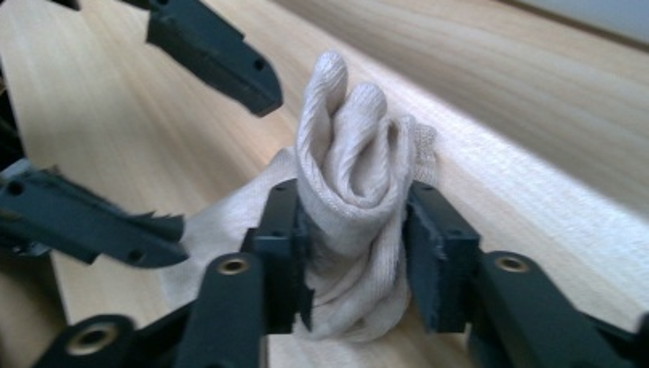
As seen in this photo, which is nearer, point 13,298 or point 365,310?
point 365,310

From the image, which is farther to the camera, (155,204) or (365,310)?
(155,204)

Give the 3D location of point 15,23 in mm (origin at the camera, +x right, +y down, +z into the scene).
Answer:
(-298, -155, 332)

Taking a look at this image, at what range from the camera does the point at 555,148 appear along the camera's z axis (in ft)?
0.347

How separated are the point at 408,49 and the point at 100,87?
0.196 m

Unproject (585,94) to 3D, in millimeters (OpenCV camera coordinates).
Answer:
(81, -28, 108)

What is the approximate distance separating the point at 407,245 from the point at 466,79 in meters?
0.075

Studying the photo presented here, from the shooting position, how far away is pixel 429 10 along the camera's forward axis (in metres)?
0.144

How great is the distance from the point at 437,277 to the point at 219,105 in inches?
5.52

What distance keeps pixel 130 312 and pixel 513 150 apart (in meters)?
0.157

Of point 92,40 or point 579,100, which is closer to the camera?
point 579,100

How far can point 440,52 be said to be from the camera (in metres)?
0.134

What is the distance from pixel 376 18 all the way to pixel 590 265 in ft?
0.402

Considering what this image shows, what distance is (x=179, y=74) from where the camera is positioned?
7.66 inches

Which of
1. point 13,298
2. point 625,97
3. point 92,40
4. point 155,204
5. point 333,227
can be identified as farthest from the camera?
point 92,40

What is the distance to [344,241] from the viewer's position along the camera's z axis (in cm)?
7.4

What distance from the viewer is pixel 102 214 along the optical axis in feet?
0.251

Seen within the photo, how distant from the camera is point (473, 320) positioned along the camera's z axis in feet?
0.215

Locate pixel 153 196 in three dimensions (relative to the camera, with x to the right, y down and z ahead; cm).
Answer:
(-8.1, 0.6, 16.4)

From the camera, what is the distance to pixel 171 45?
0.306 ft

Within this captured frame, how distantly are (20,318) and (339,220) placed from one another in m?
0.202

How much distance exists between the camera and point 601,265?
9.1cm

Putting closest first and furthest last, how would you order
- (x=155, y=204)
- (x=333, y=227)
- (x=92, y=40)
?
(x=333, y=227)
(x=155, y=204)
(x=92, y=40)
